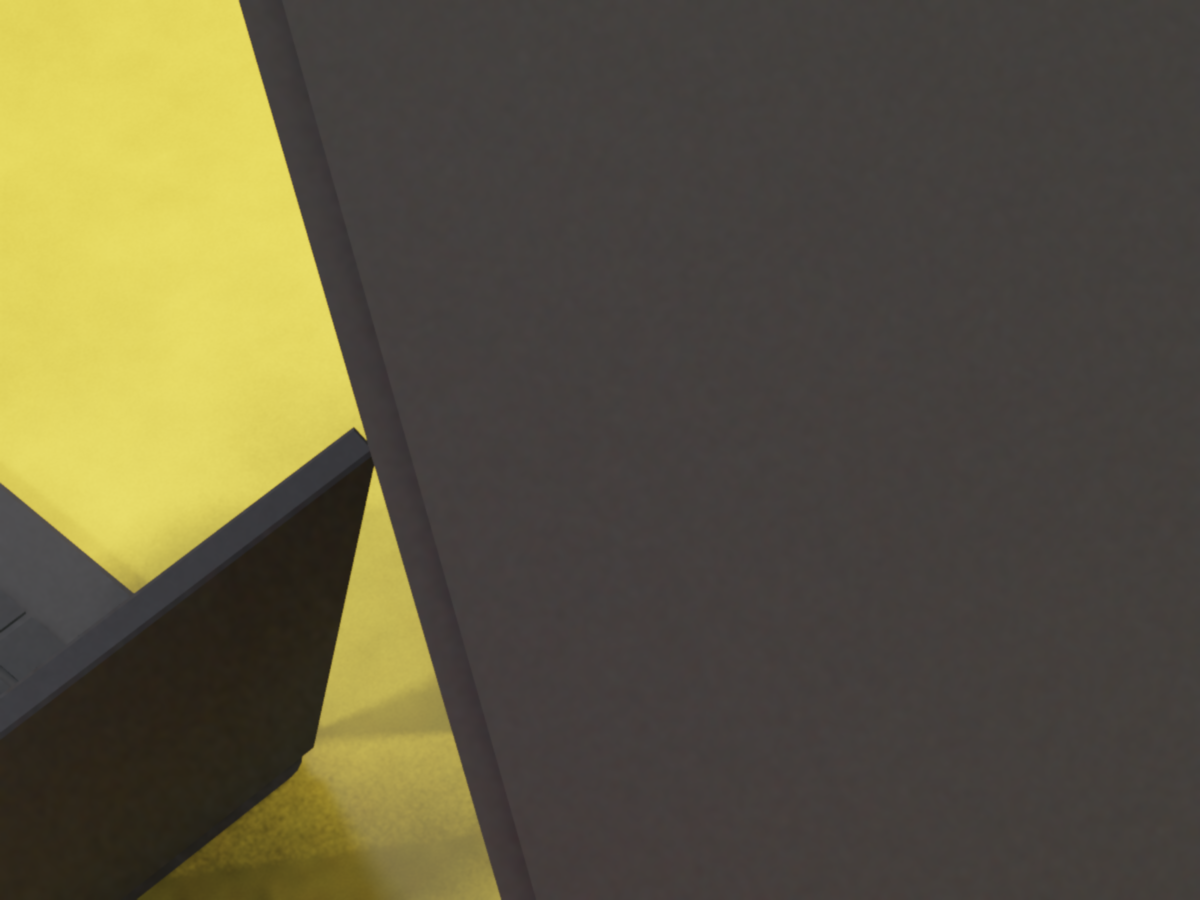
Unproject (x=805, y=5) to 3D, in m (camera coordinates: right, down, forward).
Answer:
(0.027, -0.057, 0.596)

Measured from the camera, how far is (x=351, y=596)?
125.0 cm

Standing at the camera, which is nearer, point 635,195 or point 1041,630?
point 635,195

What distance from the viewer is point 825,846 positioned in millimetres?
728

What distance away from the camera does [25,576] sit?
1.257m

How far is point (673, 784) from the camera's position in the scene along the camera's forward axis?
2.346ft

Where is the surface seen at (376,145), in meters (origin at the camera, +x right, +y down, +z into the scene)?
(-0.030, -0.040, 0.612)

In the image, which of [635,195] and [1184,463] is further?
[1184,463]

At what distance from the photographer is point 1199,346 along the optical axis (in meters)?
0.646

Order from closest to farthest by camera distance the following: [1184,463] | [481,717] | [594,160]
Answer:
[594,160]
[1184,463]
[481,717]

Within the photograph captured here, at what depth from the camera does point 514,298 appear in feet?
2.081

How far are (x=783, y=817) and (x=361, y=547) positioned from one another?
1.797 feet

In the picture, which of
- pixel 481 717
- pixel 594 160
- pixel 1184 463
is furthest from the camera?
pixel 481 717

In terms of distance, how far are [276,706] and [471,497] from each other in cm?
48.8

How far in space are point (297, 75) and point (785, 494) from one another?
0.345 feet

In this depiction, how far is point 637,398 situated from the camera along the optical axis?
2.132ft

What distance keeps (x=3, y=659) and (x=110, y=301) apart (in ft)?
0.474

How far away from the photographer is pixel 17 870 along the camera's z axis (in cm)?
108.8

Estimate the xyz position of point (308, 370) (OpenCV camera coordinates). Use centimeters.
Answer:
(-8.3, -2.3, 130.9)

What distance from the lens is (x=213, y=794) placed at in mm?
1168

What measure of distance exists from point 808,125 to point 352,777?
0.616 meters

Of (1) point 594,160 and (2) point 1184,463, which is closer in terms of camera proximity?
(1) point 594,160

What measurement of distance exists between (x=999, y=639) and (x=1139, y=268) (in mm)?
80
